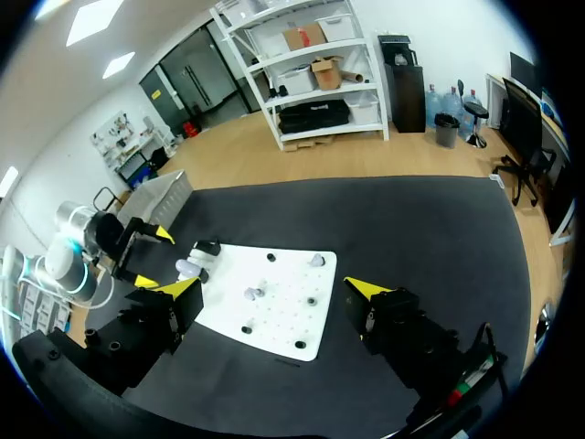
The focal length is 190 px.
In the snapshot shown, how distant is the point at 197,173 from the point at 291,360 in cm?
277.5

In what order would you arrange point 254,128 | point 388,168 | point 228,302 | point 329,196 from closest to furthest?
point 228,302 < point 329,196 < point 388,168 < point 254,128

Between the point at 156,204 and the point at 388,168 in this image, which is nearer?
the point at 156,204

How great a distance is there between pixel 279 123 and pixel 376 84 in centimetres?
111.1

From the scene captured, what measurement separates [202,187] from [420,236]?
233.9cm

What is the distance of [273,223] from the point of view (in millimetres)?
369

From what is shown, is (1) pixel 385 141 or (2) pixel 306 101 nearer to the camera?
(1) pixel 385 141

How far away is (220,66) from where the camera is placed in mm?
2785

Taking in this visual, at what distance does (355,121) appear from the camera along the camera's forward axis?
1.61m

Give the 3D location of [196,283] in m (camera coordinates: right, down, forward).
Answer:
(-0.046, 0.039, 0.097)

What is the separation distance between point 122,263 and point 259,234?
283 mm

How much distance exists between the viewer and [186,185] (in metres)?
0.56

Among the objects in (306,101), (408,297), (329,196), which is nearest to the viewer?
(408,297)

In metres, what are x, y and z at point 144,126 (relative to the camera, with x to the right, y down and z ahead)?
(-3.003, -1.938, 3.212)

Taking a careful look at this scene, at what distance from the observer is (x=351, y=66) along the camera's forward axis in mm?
1445

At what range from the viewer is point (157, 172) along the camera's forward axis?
3.55m

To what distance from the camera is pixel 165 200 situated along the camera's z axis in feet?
1.60

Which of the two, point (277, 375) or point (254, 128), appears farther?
point (254, 128)

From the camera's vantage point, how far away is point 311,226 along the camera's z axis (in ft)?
1.09

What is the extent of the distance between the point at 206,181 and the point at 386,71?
2446mm

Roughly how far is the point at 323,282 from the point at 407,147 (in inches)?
68.77

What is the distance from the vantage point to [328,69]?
1195 mm

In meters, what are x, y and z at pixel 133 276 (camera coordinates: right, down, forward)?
(-0.266, 0.115, 0.265)
